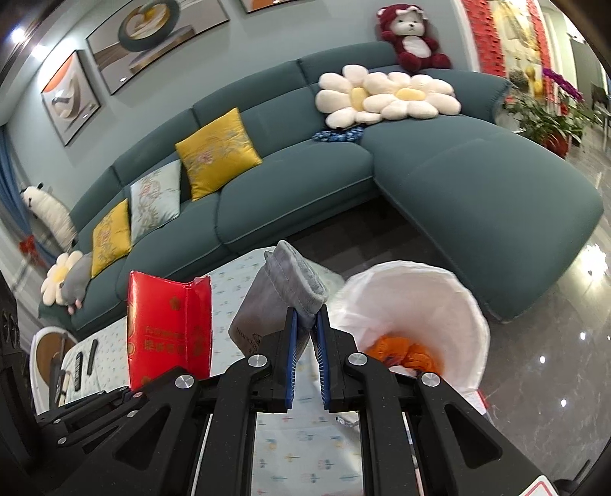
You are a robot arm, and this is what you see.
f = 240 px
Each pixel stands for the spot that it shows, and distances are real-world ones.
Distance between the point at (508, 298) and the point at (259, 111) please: 1474 millimeters.
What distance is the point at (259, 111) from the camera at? 1220 millimeters.
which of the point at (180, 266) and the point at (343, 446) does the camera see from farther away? The point at (180, 266).
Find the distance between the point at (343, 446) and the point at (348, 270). 847 millimeters.
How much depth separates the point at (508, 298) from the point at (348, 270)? 685 millimeters.
